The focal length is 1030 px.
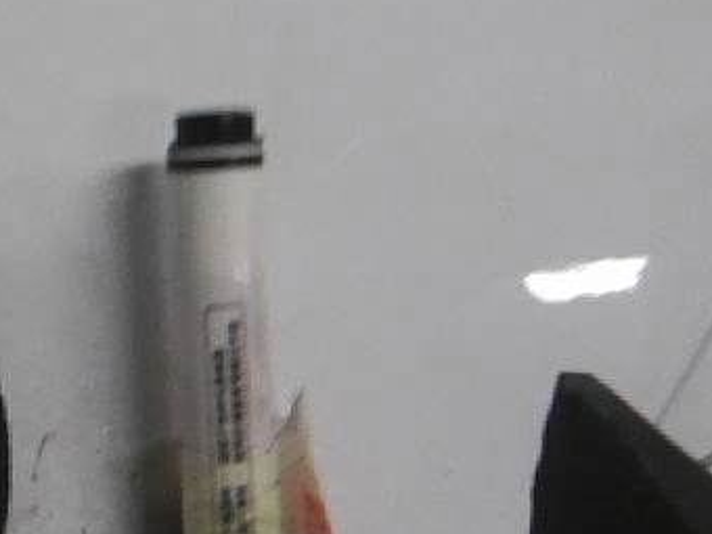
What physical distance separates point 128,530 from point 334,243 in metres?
0.060

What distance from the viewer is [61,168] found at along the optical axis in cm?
16.4

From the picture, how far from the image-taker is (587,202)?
0.222 m

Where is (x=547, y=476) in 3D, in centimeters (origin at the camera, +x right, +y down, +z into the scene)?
(2.0, 2.2, 11.6)

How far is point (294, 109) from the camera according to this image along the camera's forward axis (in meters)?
0.184

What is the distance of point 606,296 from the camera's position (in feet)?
0.745

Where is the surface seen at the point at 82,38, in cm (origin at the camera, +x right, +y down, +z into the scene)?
(-4.4, -3.7, 16.3)

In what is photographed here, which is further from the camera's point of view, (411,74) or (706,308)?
(706,308)

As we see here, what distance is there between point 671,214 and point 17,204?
14.3cm

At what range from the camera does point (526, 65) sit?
0.210 m

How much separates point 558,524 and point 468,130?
0.106 m

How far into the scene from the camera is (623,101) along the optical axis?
0.734ft

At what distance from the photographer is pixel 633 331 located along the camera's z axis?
9.14 inches

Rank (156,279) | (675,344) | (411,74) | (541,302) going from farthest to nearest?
(675,344) > (541,302) > (411,74) > (156,279)

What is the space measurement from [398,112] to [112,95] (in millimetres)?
57

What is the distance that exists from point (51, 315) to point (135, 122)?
1.35 inches

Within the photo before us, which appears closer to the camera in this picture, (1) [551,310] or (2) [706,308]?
(1) [551,310]

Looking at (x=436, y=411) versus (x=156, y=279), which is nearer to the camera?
(x=156, y=279)

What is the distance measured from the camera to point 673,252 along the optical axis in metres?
0.236

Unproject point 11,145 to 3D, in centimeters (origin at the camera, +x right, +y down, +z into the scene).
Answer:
(-5.4, -1.9, 15.9)

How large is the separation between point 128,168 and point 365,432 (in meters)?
0.068

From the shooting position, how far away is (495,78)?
0.206 m

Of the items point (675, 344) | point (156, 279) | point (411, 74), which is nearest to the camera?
point (156, 279)
